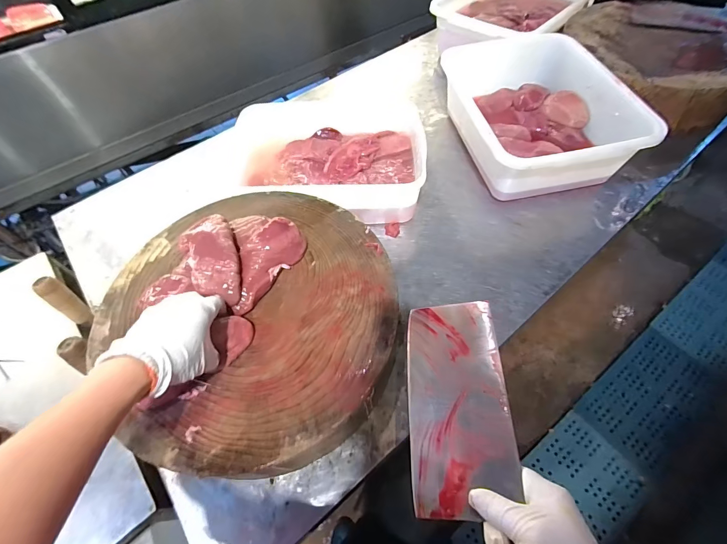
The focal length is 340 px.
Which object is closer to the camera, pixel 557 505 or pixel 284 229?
pixel 557 505

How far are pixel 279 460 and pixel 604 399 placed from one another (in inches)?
44.93

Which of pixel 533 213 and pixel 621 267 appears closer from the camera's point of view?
pixel 533 213

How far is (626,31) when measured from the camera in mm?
767

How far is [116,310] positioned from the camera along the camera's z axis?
468mm

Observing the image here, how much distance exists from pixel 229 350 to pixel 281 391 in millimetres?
80

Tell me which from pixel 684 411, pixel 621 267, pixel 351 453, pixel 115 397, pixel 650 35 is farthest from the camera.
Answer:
pixel 621 267

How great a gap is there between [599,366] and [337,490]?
3.530 ft

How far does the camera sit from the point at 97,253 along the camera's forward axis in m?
0.665

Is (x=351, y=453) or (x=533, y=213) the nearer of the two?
(x=351, y=453)

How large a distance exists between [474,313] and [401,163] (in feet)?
1.226

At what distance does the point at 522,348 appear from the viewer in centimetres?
125.2

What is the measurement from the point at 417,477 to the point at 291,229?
0.344 m

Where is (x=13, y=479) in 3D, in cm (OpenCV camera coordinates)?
(-22.6, 13.4, 22.2)

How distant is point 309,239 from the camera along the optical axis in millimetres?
520

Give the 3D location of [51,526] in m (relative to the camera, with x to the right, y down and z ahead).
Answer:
(-0.214, 0.174, 0.234)

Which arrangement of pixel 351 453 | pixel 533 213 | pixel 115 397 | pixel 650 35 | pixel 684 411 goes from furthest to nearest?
pixel 684 411 > pixel 650 35 > pixel 533 213 > pixel 351 453 > pixel 115 397

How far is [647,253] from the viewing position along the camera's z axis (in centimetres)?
120.7

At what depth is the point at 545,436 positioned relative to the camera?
1.089 metres

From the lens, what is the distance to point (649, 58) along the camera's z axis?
0.709 metres

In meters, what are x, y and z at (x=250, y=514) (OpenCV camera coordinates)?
(-0.142, 0.305, 0.431)

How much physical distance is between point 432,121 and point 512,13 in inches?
16.36

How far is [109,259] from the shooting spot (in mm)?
669
